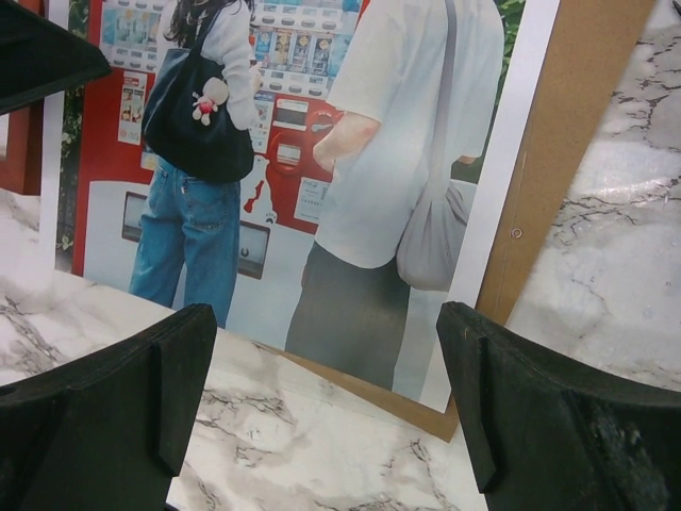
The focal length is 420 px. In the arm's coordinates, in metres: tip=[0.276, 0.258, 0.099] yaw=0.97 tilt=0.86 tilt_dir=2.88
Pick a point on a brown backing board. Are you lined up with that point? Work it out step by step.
Brown backing board: at (597, 32)
Where the gripper would land if it went straight down: (385, 283)
Error right in the picture ≈ 0.095 m
Error up in the picture ≈ 0.112 m
Picture right, in the arm's axes = (cos(yaw), sin(yaw)) = (cos(0.97), sin(0.97)) = (0.565, 0.825)
Picture up, in the arm's axes = (-sin(yaw), cos(yaw)) = (-0.825, 0.565)
Move = error right × picture right + error up × picture up = 0.095 × (0.565, 0.825) + 0.112 × (-0.825, 0.565) = (-0.039, 0.142) m
Goal = tip + move = (0.276, 0.258) + (-0.039, 0.142) = (0.237, 0.400) m
Distance to move = √((-0.039)² + 0.142²) = 0.147 m
Lined up (within 0.02 m)? 0.147 ≥ 0.02, so no
